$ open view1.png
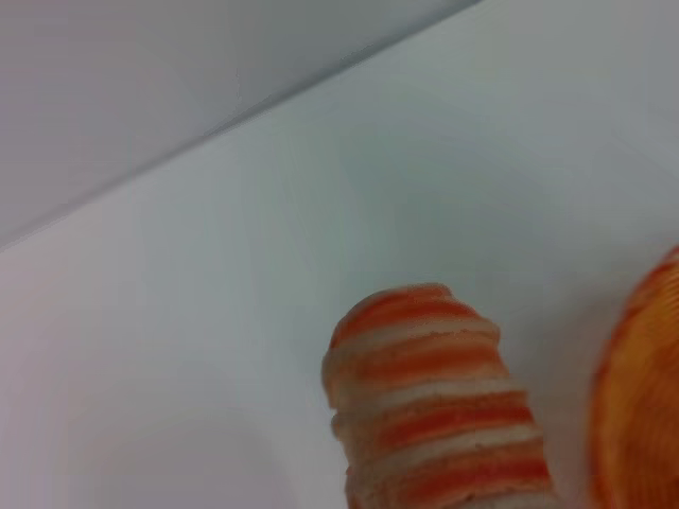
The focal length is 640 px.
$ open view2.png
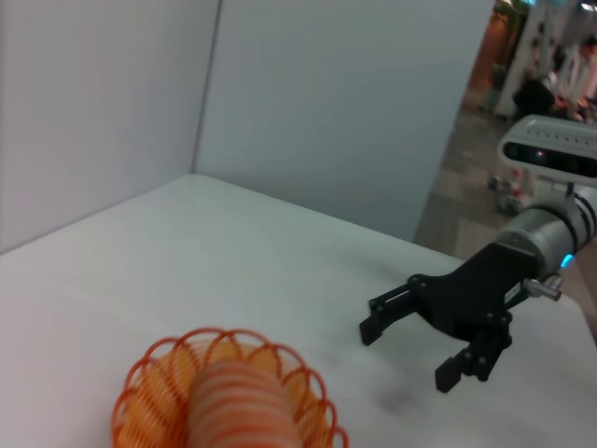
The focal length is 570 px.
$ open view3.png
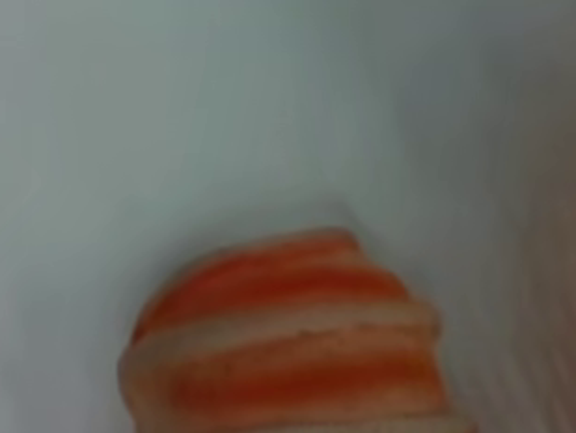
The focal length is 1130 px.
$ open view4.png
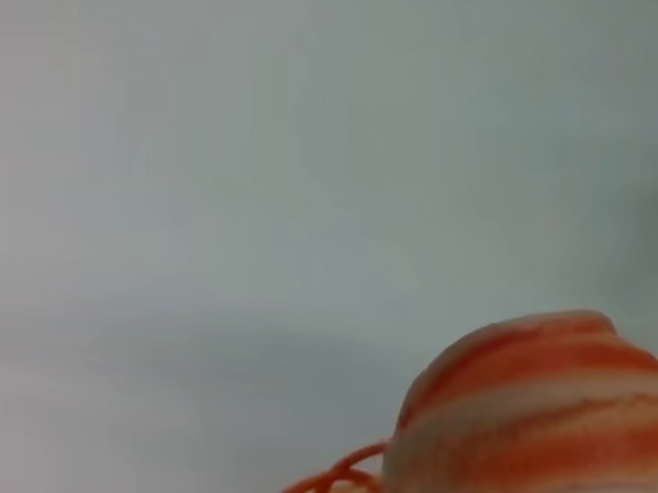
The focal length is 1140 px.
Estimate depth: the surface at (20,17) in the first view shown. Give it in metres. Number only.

0.256

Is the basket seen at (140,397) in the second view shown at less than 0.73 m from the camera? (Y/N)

Y

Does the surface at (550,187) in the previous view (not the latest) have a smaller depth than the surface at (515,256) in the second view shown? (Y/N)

Y

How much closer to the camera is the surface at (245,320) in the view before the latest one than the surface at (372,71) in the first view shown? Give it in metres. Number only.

0.214

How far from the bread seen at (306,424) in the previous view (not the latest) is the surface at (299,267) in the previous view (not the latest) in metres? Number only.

0.028

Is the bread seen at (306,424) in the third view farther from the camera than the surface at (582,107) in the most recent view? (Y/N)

N

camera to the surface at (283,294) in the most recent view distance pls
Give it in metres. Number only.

0.411

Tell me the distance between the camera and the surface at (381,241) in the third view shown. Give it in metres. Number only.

0.246

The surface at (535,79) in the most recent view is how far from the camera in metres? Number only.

0.475

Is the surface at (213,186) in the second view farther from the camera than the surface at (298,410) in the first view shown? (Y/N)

Y

